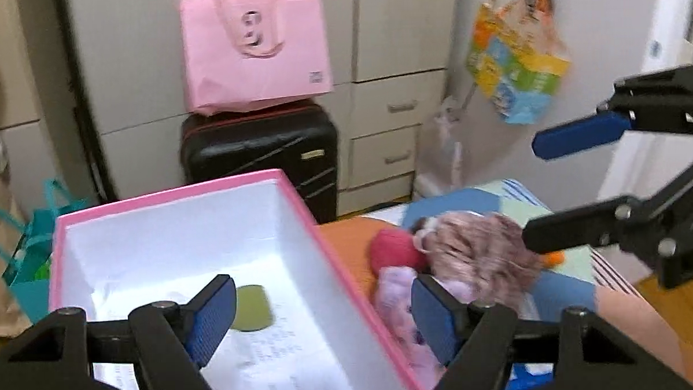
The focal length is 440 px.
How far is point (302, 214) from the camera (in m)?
0.339
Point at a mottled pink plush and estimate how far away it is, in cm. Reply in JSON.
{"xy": [476, 242], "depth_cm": 35.0}
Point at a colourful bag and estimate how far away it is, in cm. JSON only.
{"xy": [517, 63], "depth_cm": 86.6}
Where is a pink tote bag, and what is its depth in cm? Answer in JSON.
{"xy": [257, 51], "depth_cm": 88.9}
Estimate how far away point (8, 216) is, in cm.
85.4
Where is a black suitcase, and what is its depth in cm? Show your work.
Location: (260, 155)
Edge pixels: (180, 162), (338, 162)
Size in pixels = 338 - 180 = 158 px
Actual size ≈ 35.1 cm
Depth = focal length × actual size / size in pixels = 440 × 35.1 / 158 = 97.7 cm
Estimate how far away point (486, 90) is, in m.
0.994
